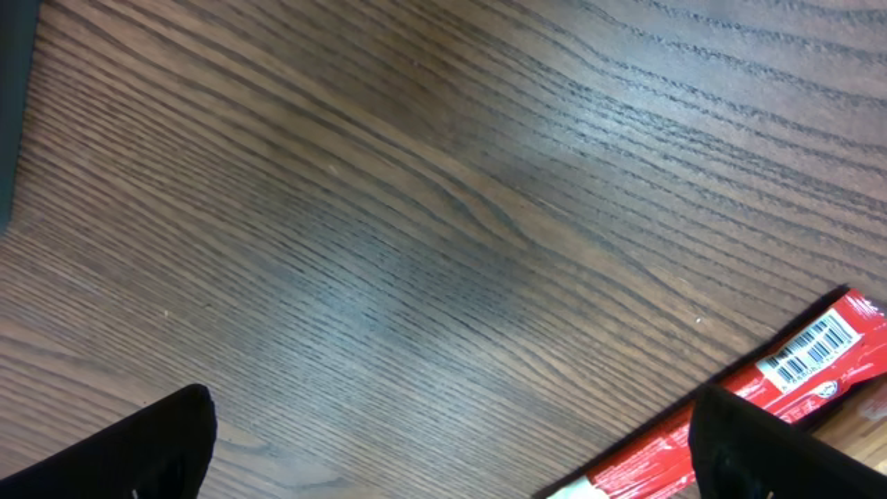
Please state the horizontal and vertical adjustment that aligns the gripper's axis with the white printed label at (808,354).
right: 13.5 centimetres, then down: 3.5 centimetres
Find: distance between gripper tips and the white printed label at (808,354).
approx 15.2 centimetres
